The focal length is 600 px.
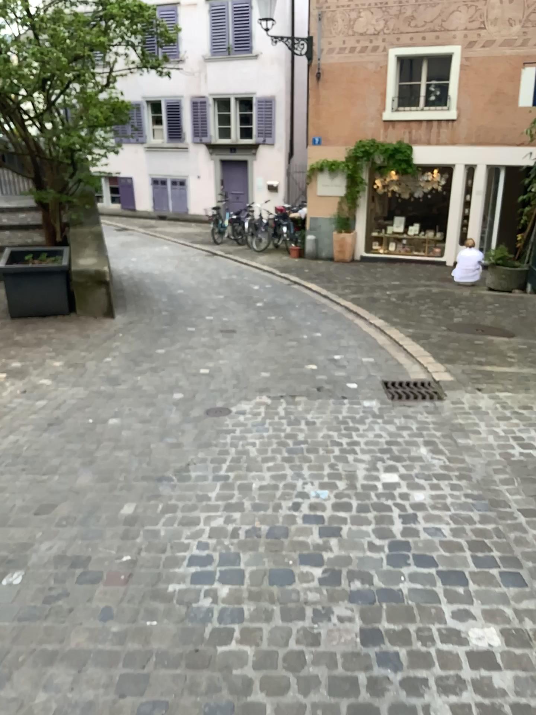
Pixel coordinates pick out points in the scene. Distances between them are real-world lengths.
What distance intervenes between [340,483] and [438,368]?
2167mm

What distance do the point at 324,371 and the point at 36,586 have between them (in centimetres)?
306

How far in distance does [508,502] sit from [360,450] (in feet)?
2.82

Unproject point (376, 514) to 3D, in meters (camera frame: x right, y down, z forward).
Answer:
(0.50, 0.75, 2.72)

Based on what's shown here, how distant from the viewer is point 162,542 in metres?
2.54

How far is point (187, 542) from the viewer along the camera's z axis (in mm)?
2537

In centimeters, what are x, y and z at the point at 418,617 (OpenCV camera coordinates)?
(52, 92, 207)

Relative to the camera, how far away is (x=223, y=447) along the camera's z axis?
347 centimetres

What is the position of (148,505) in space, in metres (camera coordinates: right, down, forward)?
(-0.56, 0.74, 2.83)

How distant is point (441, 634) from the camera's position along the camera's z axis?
6.54ft

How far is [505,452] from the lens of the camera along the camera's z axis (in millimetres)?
3314

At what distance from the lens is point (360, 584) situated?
88.5 inches

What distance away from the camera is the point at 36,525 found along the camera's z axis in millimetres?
2682

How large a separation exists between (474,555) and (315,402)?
6.25 ft

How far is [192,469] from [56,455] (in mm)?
813

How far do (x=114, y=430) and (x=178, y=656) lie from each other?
6.47 feet

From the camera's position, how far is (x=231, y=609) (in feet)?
7.00

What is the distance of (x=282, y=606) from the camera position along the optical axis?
2141mm
